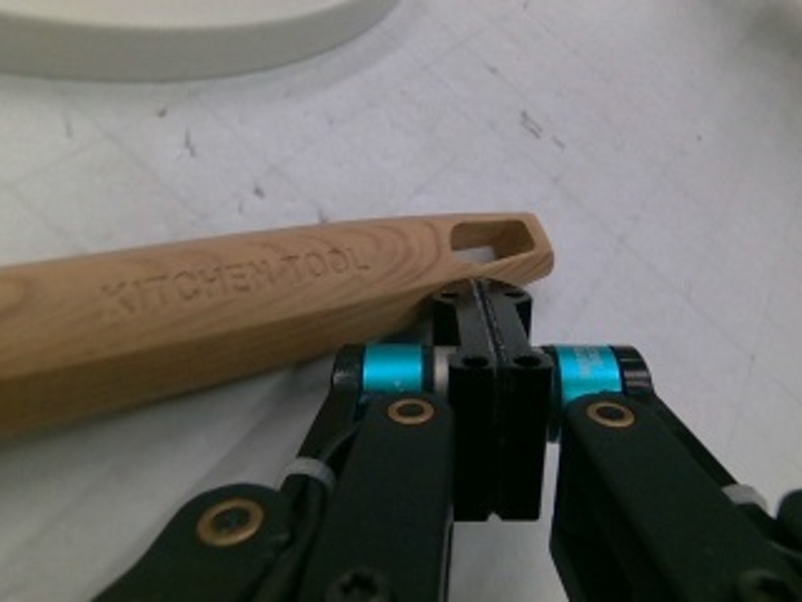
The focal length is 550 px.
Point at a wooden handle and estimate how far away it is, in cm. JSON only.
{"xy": [53, 342], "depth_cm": 7.0}
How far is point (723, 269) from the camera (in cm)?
16.2
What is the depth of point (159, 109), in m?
0.109
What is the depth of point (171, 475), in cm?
8.2
